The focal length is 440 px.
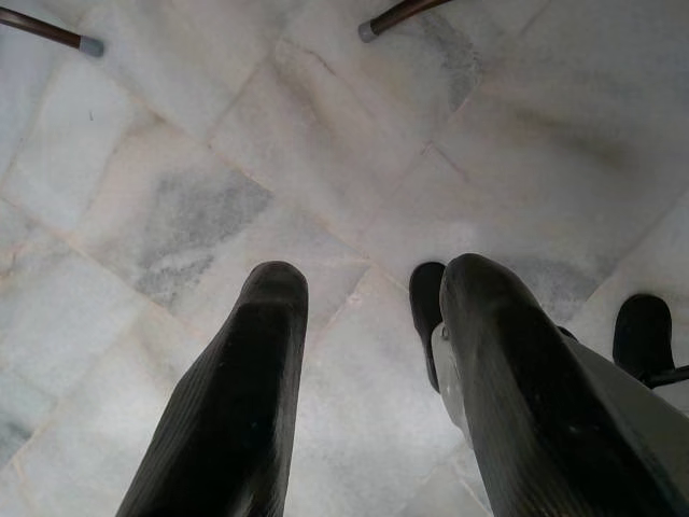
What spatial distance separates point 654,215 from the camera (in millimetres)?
604

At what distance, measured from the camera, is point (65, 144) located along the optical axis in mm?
681

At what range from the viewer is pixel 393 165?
635 mm

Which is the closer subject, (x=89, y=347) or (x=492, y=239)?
(x=492, y=239)

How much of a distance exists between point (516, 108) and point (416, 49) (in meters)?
0.166

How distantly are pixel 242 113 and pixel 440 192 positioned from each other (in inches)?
12.41

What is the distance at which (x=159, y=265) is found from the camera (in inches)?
26.50

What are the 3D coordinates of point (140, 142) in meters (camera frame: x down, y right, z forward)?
(-0.176, -0.316, 0.669)

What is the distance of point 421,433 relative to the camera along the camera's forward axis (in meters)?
0.640

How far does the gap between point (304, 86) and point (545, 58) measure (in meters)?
0.345

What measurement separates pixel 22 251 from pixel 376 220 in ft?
1.850

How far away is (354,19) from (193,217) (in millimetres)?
376

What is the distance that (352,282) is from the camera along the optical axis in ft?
2.113

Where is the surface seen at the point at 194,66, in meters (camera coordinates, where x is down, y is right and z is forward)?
(-0.288, -0.230, 0.658)

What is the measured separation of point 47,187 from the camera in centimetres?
68.6

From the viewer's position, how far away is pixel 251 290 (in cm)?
8.5

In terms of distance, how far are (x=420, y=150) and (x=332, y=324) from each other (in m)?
0.284

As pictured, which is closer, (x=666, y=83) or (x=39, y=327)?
(x=666, y=83)

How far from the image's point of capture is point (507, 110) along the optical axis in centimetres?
61.8

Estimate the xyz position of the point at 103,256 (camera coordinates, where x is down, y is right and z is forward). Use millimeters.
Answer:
(-1, -379, 682)
